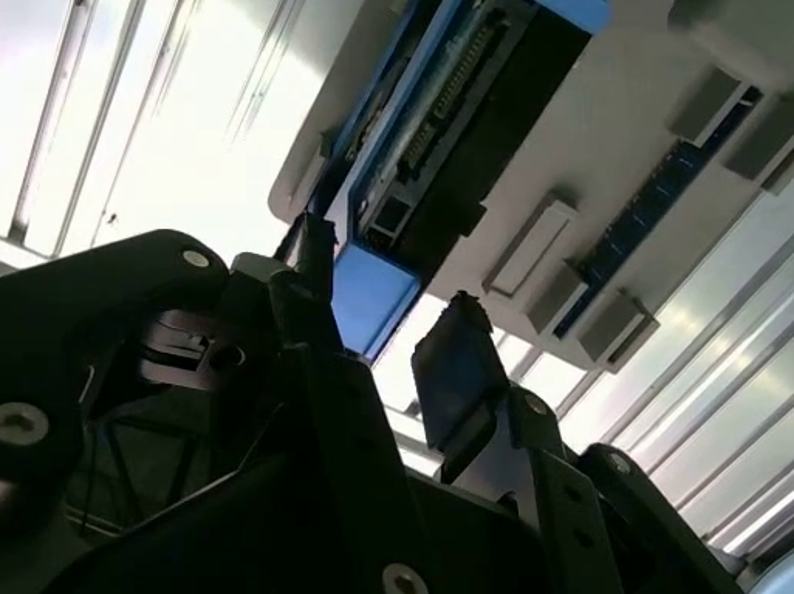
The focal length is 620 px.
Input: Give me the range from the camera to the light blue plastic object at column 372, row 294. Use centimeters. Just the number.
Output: 15.3
